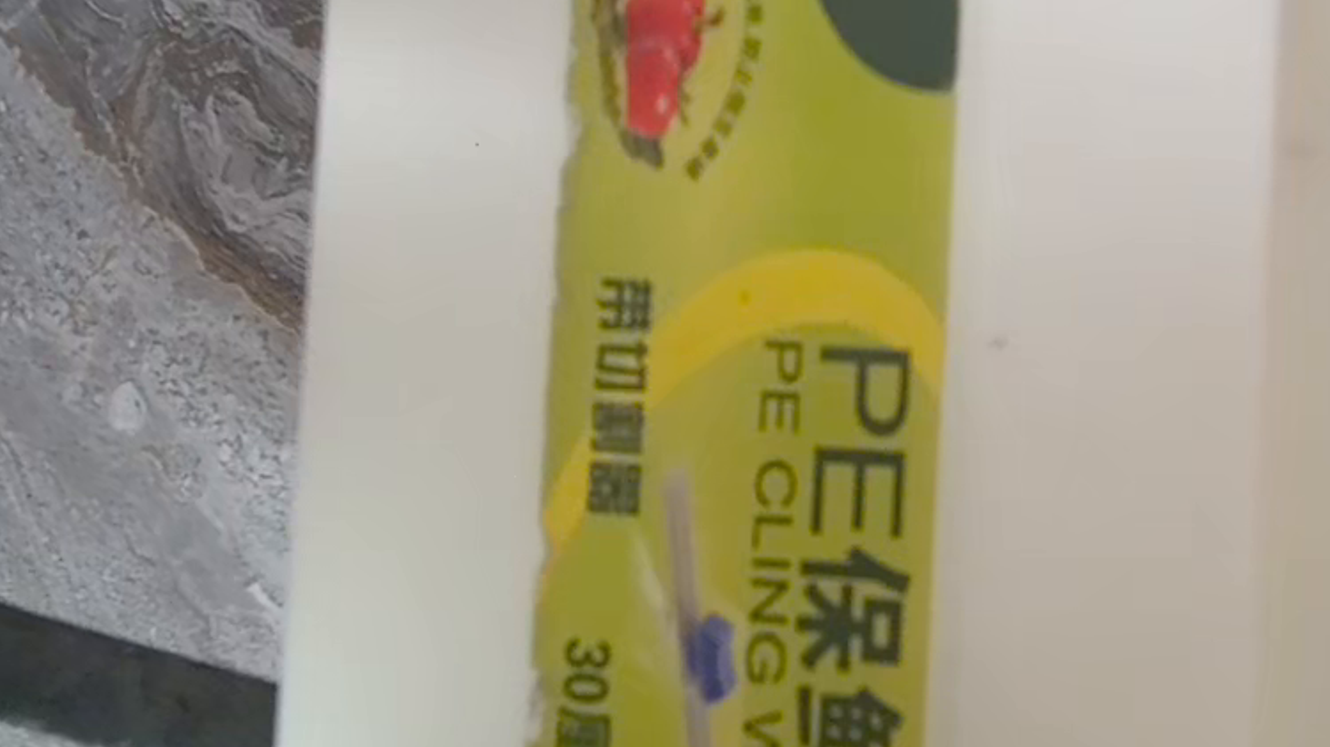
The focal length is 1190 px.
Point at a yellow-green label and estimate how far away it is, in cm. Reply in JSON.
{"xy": [742, 627], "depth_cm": 8.6}
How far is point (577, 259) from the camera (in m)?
0.088
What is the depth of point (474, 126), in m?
0.089
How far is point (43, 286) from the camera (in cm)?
26.8
